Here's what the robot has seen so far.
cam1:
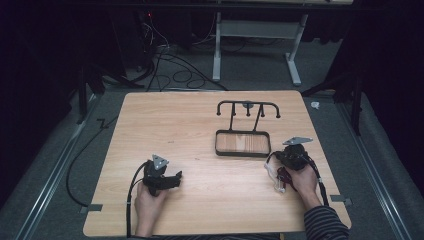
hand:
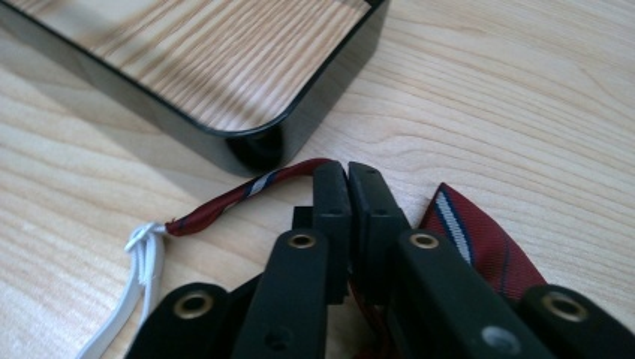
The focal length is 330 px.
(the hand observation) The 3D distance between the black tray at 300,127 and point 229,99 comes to 0.03 meters.
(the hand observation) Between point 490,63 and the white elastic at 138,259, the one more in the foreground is the white elastic at 138,259.
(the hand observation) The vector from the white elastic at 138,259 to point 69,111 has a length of 0.07 meters.
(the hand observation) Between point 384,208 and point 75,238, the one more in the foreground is point 384,208.
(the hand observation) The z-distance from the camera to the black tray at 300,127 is 0.11 meters.
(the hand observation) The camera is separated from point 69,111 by 0.13 meters.
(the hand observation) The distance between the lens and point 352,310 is 0.09 meters.
